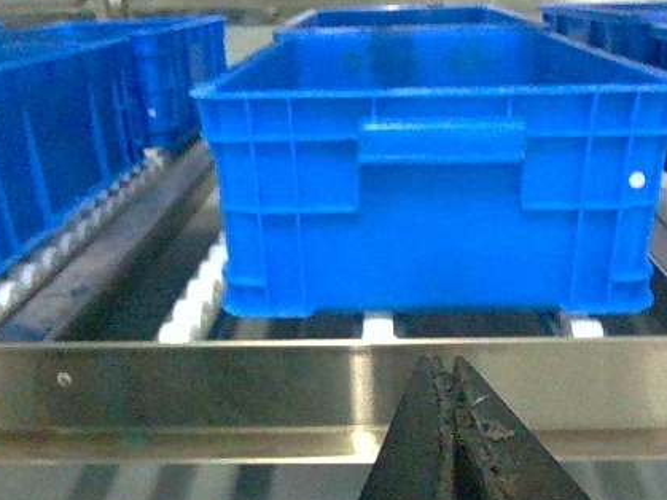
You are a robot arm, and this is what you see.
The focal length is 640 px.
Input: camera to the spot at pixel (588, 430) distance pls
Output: 431 millimeters
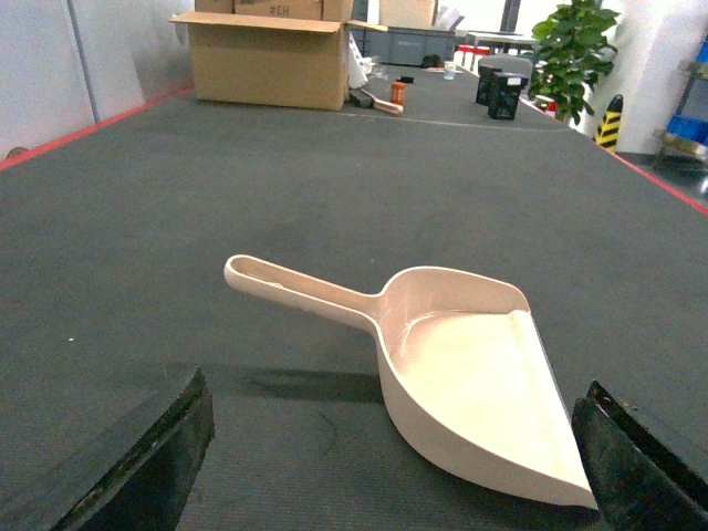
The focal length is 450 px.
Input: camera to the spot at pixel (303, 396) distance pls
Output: 372 millimeters
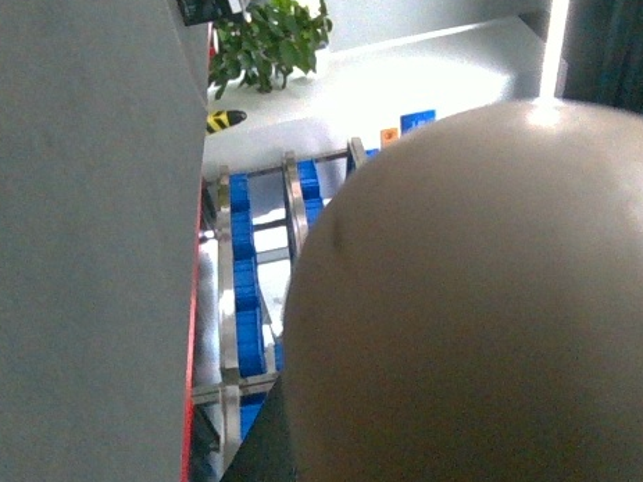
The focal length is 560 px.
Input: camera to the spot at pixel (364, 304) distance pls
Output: 65 millimeters
